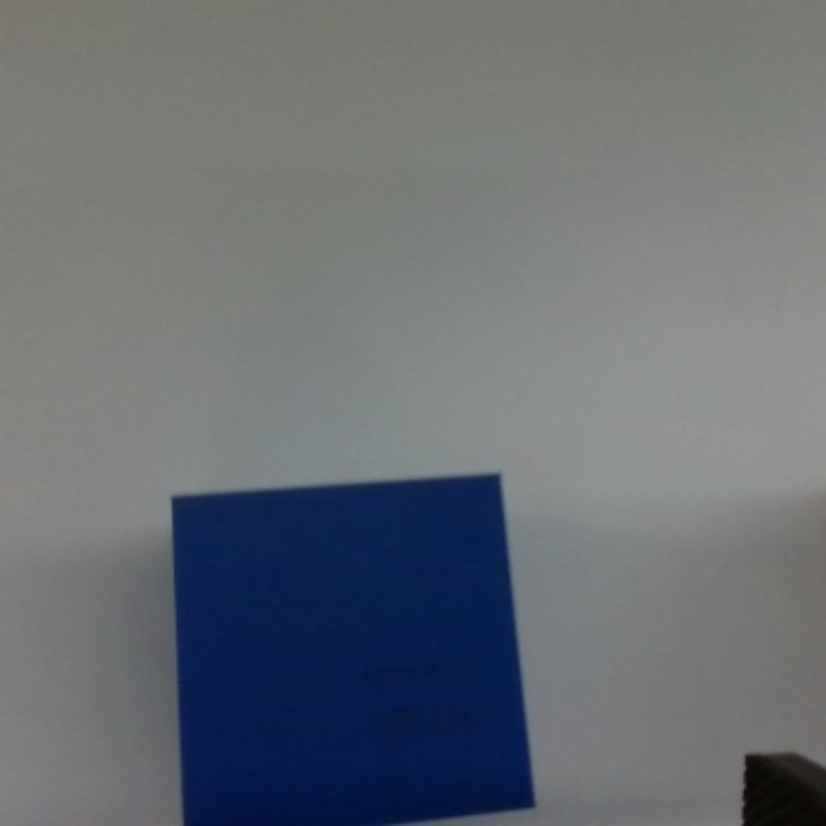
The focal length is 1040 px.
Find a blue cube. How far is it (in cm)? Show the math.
Position in the image: (345, 648)
Opposite edges: (178, 667), (517, 644)
Apparent size = √((517 - 178)² + (667 - 644)²) = 340 px
Actual size ≈ 4.8 cm
Distance = focal length · actual size / apparent size = 1040 · 4.8 / 340 = 14.7 cm
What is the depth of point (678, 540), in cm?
20.8
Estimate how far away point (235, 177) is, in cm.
21.4
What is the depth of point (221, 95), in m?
0.215
